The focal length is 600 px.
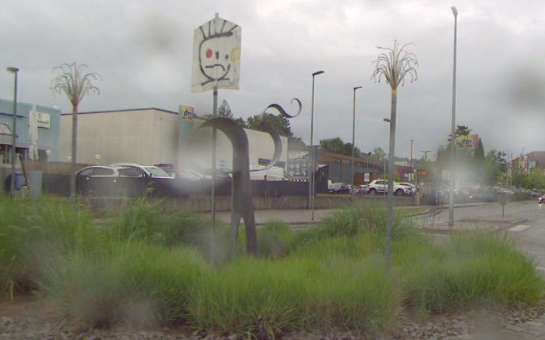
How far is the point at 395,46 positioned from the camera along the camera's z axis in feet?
23.3

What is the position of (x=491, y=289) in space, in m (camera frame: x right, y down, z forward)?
(2.30, 1.21, 6.22)

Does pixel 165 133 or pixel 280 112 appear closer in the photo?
pixel 280 112

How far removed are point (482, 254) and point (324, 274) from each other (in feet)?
8.40

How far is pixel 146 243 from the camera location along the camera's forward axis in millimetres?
8101

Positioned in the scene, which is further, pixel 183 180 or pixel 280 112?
pixel 183 180

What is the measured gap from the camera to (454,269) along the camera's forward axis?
6282mm

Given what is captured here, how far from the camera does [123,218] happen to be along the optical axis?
395 inches

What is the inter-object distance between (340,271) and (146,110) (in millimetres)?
45675

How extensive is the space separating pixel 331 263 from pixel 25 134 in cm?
4164

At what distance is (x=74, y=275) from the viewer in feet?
17.8

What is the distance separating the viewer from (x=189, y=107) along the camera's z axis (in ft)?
172

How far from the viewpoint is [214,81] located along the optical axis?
9.74 m

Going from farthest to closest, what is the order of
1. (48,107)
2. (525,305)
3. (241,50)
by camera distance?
(48,107), (241,50), (525,305)

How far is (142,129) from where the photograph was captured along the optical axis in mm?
50010

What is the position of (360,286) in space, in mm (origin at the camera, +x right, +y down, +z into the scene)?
(780, 1000, 5267)

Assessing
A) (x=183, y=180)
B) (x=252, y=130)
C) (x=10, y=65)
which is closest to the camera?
(x=10, y=65)

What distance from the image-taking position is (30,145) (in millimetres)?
41508

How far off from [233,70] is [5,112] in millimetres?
37856

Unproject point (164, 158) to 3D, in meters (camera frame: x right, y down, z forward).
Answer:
(-9.16, -0.93, 51.06)

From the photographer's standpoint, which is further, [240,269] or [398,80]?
[398,80]

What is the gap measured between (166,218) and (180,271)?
15.4 ft

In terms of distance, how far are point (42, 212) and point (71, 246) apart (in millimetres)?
1200
